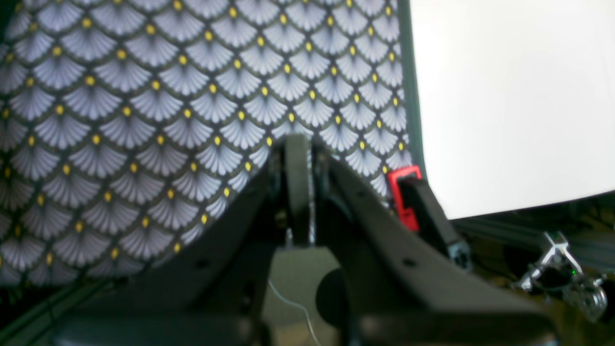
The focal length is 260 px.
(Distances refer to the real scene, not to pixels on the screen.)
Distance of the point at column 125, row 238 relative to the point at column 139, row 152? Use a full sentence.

The distance of the point at column 139, row 152 from the point at column 125, row 238 is about 6.1 centimetres.

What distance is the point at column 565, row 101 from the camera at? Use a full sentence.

Looking through the camera, the point at column 565, row 101 is about 28.9 centimetres away.

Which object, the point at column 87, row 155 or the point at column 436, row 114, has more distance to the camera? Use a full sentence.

As for the point at column 87, row 155 and the point at column 436, row 114, the farther away is the point at column 436, row 114.

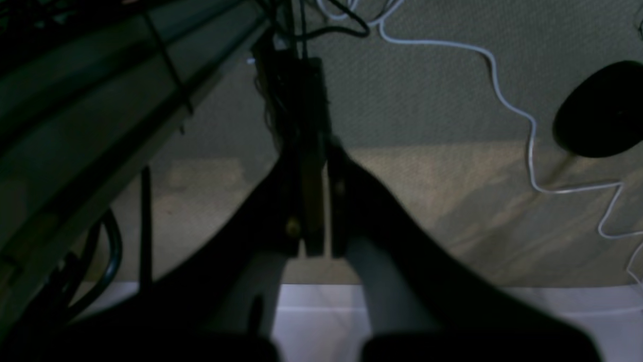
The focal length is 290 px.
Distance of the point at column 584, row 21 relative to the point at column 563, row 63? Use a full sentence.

The distance of the point at column 563, row 63 from the point at column 584, row 21 is about 7.2 centimetres.

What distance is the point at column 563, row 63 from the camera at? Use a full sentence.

Looking through the camera, the point at column 563, row 63 is about 53.8 centimetres away.

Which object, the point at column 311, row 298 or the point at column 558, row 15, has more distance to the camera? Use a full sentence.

As for the point at column 311, row 298 and the point at column 558, row 15, the farther away is the point at column 311, row 298.

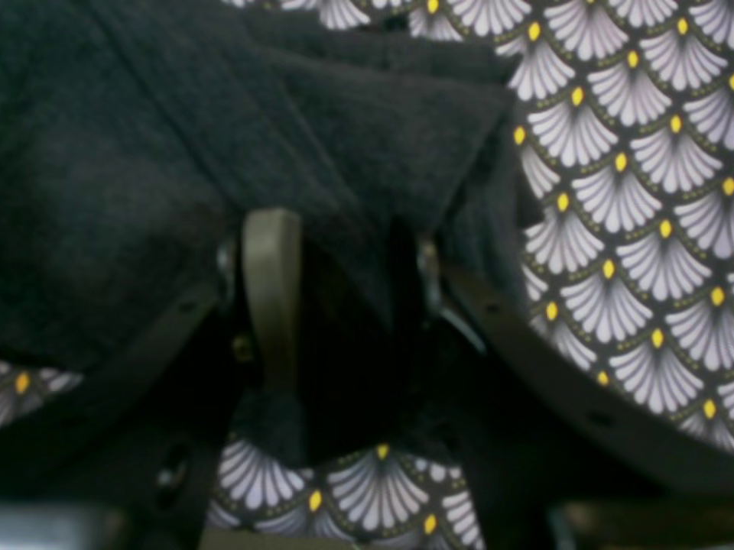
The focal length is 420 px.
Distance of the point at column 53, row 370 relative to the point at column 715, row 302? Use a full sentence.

The distance of the point at column 715, row 302 from the point at column 53, row 370 is about 22.5 centimetres.

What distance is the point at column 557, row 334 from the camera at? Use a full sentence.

Looking through the camera, the point at column 557, row 334 is about 15.2 centimetres away.

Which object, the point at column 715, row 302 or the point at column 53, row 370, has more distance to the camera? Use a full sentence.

As for the point at column 715, row 302 and the point at column 53, row 370, the farther away is the point at column 715, row 302.

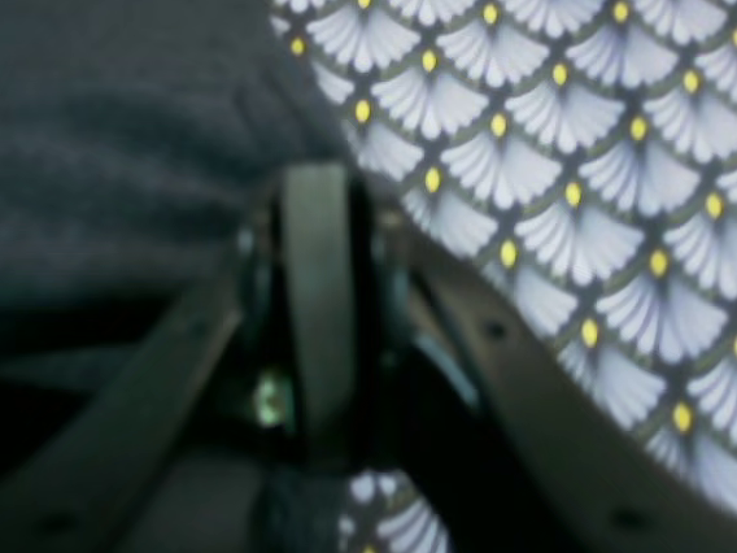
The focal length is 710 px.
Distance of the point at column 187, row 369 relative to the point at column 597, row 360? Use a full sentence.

The distance of the point at column 597, row 360 from the point at column 187, row 369 is about 12.7 centimetres.

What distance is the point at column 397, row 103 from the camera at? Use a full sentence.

Looking through the camera, the point at column 397, row 103 is about 20.2 centimetres away.

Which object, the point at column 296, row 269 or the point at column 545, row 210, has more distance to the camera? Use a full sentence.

As for the point at column 296, row 269 and the point at column 545, row 210, the farther away is the point at column 545, row 210.

